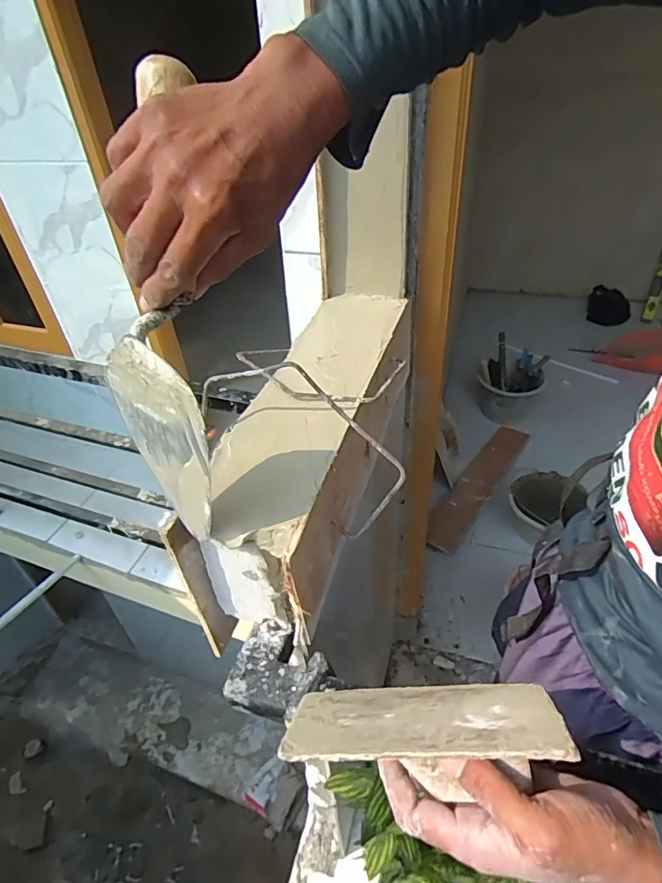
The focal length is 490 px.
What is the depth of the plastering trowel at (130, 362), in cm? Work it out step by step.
Endpoints: (167, 55), (185, 528)
True size ≈ 30.8 cm
Size in pixels = √((185 - 167)² + (528 - 55)²) = 473 px
Depth = focal length × true size / size in pixels = 490 × 30.8 / 473 = 31.9 cm
